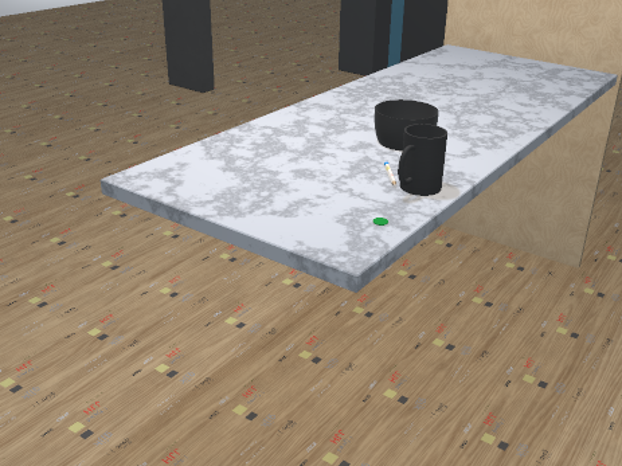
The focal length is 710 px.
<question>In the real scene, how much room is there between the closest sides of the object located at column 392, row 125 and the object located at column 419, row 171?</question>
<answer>12.4 cm</answer>
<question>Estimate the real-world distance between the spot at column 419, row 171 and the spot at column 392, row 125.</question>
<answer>20.8 cm</answer>
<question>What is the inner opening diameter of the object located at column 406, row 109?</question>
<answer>12.6 cm</answer>
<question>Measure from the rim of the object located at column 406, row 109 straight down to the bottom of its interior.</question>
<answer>6.6 cm</answer>
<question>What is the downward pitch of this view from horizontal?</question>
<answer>28 deg</answer>
